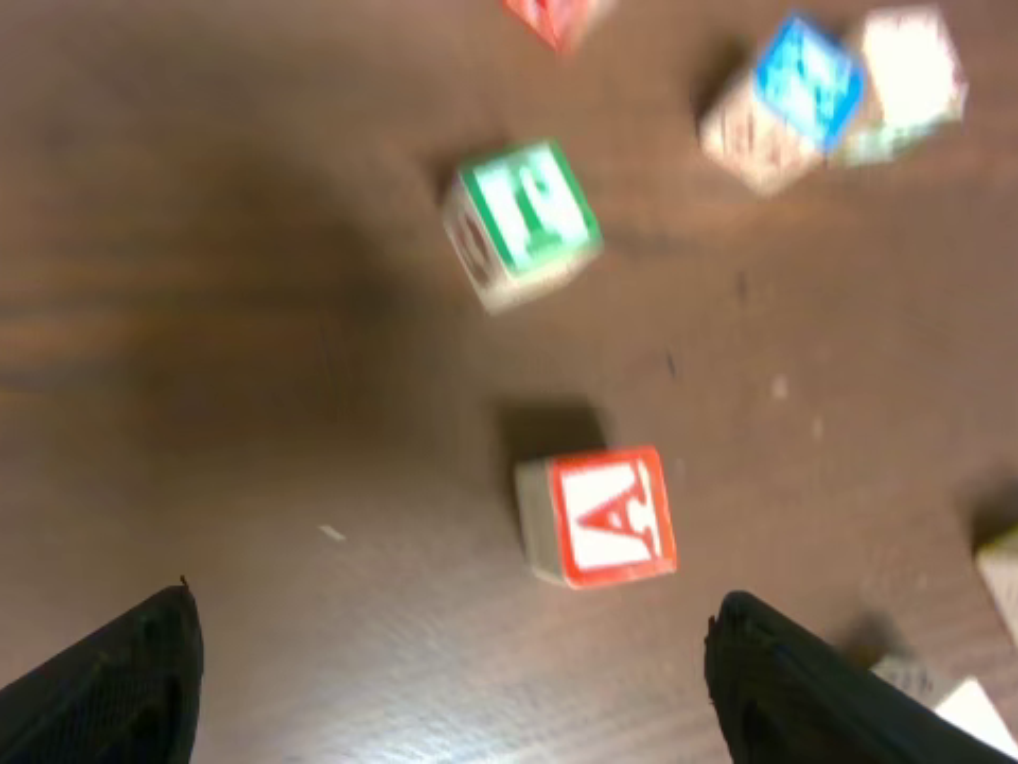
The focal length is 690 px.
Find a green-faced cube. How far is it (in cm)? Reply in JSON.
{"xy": [520, 219], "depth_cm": 17.7}
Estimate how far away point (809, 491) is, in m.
0.21
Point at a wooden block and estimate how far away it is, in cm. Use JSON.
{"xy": [590, 495], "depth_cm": 16.9}
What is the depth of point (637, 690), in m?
0.19
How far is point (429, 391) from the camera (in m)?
0.20
